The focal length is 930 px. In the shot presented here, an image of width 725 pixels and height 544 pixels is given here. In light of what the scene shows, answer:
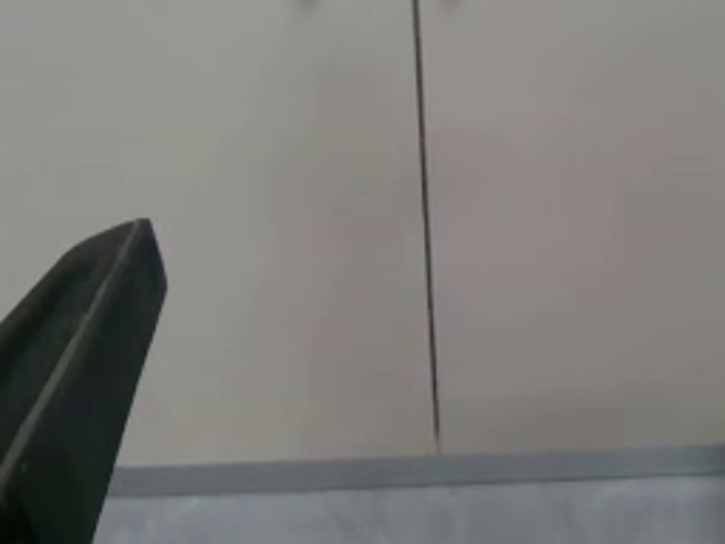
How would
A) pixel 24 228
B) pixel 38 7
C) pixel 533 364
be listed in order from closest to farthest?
pixel 38 7 < pixel 24 228 < pixel 533 364

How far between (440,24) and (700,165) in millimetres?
194

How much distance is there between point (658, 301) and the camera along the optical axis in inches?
25.42

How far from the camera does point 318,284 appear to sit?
0.640 m

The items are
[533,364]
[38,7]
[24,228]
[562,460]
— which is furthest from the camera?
[562,460]

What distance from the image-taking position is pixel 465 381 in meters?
0.701

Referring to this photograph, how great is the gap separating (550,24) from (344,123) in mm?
134

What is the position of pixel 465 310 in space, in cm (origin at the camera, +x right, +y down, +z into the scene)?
(7.5, 2.7, 65.3)

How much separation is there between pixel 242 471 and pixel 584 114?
1.565 feet

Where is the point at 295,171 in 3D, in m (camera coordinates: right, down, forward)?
(-0.040, -0.063, 0.580)

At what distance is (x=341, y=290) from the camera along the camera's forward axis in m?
0.642

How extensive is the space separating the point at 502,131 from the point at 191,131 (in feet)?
0.616

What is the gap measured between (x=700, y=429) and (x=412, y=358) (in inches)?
9.98

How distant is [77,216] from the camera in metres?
0.603

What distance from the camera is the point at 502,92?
54.0 cm

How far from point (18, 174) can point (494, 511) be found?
50.1cm

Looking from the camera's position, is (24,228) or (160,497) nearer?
(24,228)

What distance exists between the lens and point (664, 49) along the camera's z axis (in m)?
0.520

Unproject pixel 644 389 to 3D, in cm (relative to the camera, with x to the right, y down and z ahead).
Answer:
(22.2, 9.2, 70.5)

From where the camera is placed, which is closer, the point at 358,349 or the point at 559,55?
the point at 559,55

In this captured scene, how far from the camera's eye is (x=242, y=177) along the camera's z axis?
1.908 feet

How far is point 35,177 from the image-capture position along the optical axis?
0.583 m
